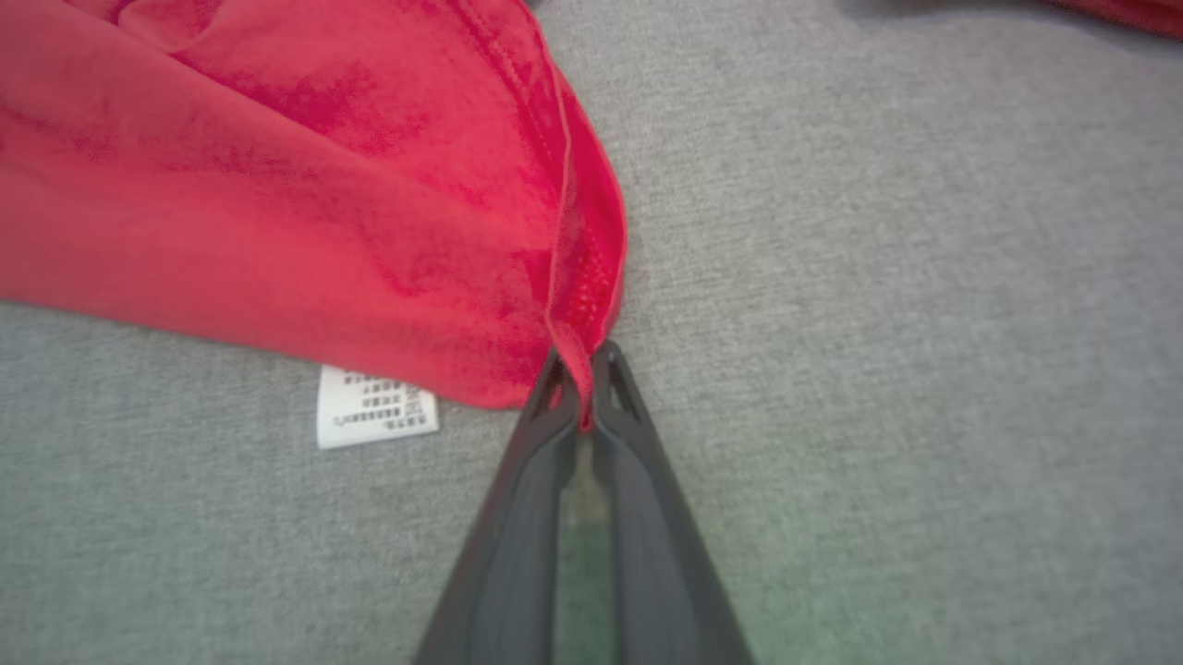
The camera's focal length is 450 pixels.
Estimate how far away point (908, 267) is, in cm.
9.8
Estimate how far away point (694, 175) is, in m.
0.11
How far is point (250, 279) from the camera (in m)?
0.10
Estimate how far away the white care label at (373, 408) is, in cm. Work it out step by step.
Real size ~ 2.7 cm
Opposite edges: (316, 408), (437, 408)
Apparent size = 437 - 316 = 121 px
Depth = focal length * real size / apparent size = 450 * 2.7 / 121 = 10.0 cm
